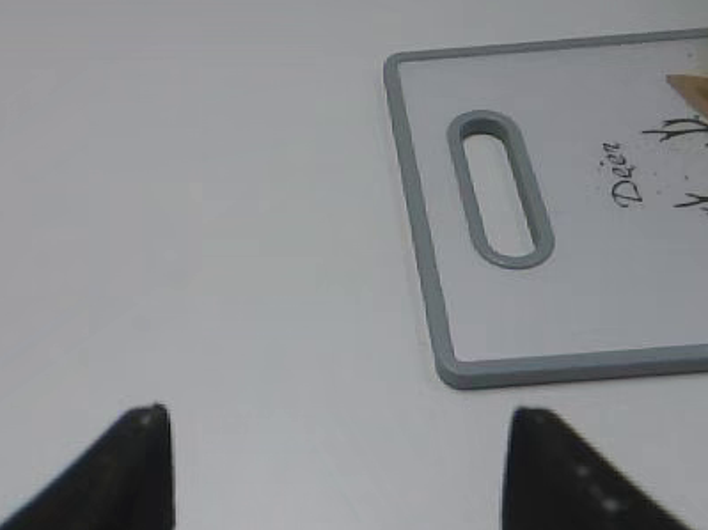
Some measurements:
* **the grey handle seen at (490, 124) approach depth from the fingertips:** 14.7 inches.
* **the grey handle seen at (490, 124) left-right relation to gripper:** Right.
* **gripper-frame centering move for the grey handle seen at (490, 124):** Right 3.5 inches, then down 1.4 inches.
